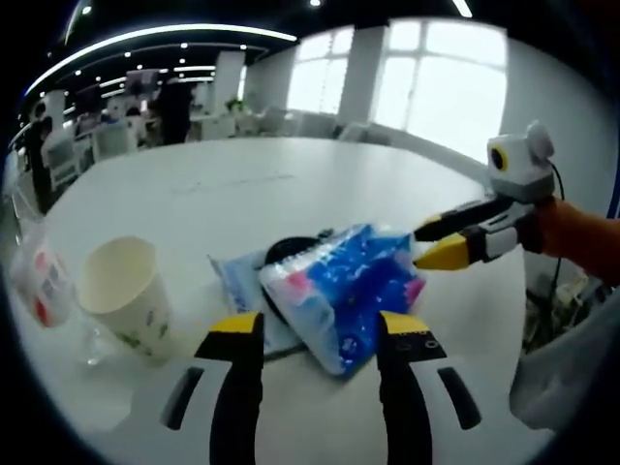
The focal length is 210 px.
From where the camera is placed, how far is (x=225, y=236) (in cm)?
25.2

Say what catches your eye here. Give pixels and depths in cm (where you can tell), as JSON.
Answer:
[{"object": "white table", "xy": [242, 184], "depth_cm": 40.9}, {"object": "clear plastic bottle", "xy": [39, 291]}, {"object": "flat pale-blue packet", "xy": [240, 283], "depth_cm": 17.5}, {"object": "paper cup", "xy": [122, 295]}, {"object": "blue tissue pack", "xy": [344, 291], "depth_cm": 14.9}, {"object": "black cable", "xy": [291, 250]}]

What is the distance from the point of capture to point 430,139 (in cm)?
200.8

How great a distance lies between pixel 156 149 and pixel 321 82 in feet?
11.28

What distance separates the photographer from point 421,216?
42.3cm

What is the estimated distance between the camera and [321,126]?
8.051 ft

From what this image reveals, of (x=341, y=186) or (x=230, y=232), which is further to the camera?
(x=341, y=186)

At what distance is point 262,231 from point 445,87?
2595 millimetres

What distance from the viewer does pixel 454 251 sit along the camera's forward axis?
0.14 metres

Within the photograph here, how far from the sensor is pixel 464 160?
1.71m

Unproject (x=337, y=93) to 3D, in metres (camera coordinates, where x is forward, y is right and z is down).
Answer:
(2.884, 0.321, -2.226)

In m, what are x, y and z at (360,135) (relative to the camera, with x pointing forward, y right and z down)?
(1.505, 0.341, -0.740)

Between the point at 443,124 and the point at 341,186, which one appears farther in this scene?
the point at 443,124

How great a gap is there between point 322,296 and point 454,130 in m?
2.46

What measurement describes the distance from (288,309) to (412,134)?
8.626ft

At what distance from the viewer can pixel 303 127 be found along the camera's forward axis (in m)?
2.39

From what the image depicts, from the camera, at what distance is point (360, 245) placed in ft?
0.64

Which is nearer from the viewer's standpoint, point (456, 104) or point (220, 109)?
point (456, 104)
